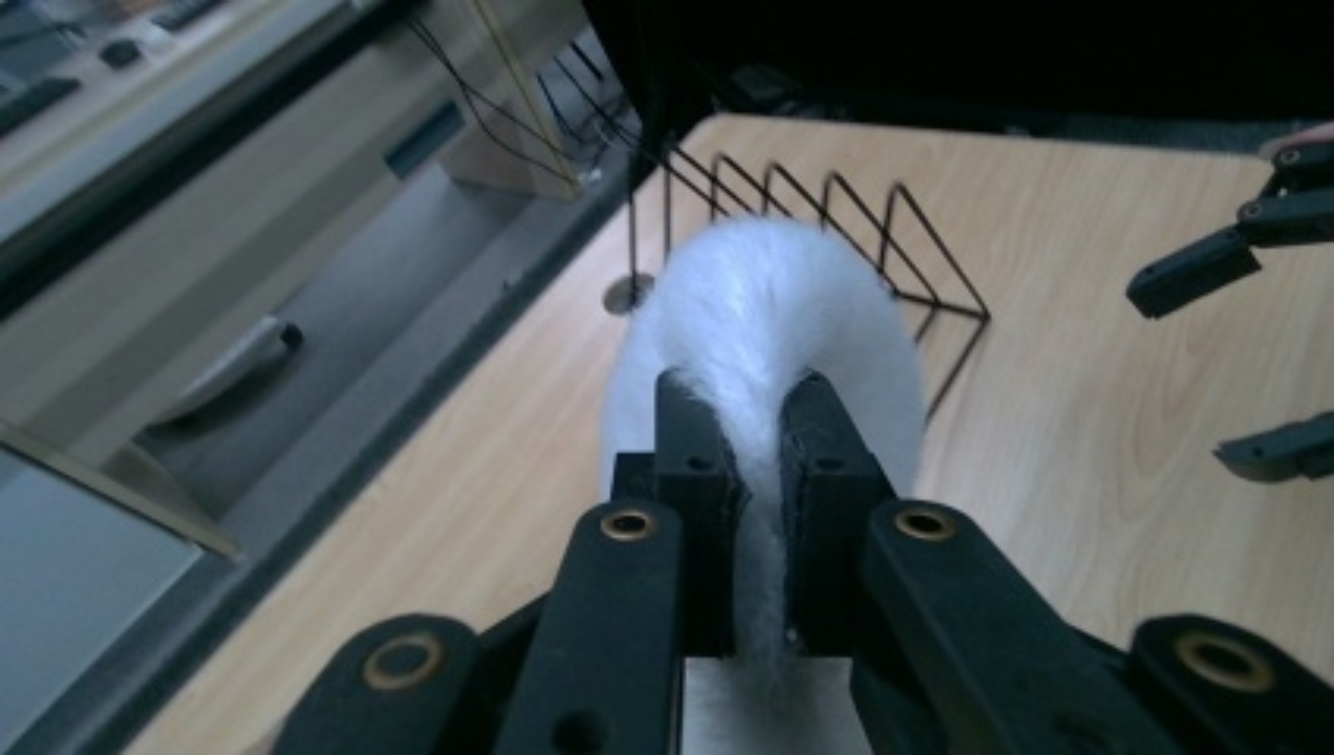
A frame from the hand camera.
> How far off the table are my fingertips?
Approx. 27.4 centimetres.
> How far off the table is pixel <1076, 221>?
Approx. 0.0 centimetres.
